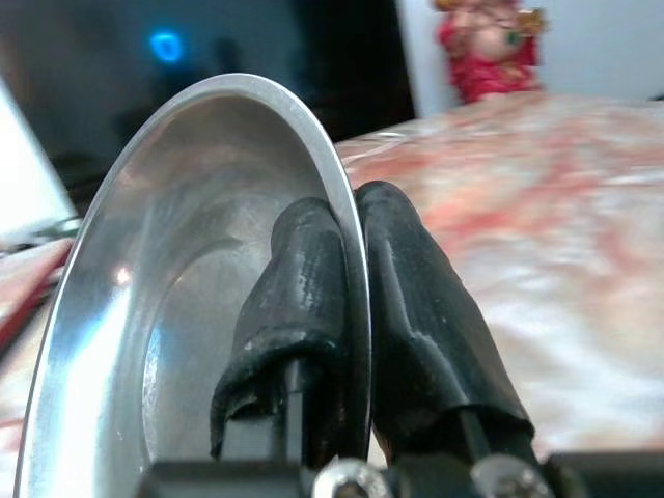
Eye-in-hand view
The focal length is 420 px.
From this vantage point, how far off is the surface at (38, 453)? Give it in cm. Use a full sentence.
The surface at (38, 453) has a depth from the camera of 16.9 centimeters.

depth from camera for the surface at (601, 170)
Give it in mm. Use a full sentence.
Looking through the camera, the surface at (601, 170) is about 472 millimeters away.

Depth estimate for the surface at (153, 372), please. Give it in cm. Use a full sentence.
Measured from the camera, the surface at (153, 372) is 17.5 centimeters away.

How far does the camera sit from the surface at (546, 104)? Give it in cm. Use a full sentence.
The surface at (546, 104) is at a depth of 84.0 centimeters.

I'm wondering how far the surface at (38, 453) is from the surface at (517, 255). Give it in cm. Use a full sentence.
A straight line from the surface at (517, 255) to the surface at (38, 453) would be 34.0 centimeters long.

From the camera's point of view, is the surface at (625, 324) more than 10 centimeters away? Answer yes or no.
yes

